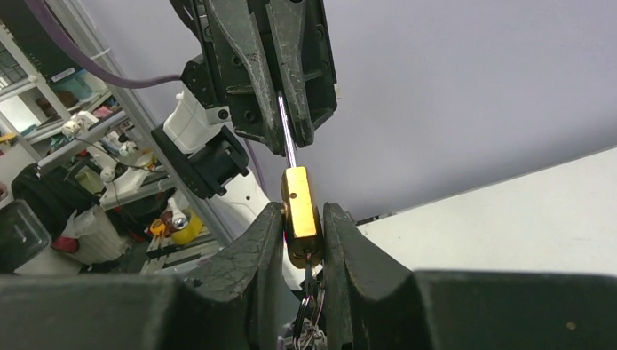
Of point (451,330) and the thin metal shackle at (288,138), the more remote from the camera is the thin metal shackle at (288,138).
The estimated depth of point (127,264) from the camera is 100.8 inches.
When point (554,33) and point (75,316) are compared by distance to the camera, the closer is point (75,316).
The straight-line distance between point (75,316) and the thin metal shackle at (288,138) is 4.6 inches.
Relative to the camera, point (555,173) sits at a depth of 30.2 inches.
